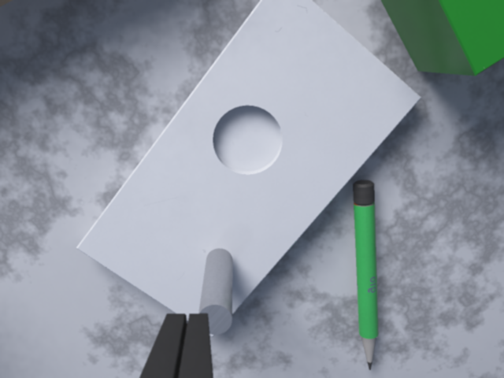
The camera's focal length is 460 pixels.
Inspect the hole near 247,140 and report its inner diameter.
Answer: about 28 mm
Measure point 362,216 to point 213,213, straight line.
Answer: about 65 mm
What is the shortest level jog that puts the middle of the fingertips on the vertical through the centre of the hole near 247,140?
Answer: about 23 mm
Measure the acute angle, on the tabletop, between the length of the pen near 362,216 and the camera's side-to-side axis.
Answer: about 84 degrees
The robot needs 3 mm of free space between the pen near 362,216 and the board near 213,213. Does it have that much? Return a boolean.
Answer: true
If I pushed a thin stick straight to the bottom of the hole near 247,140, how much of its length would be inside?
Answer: about 5 mm
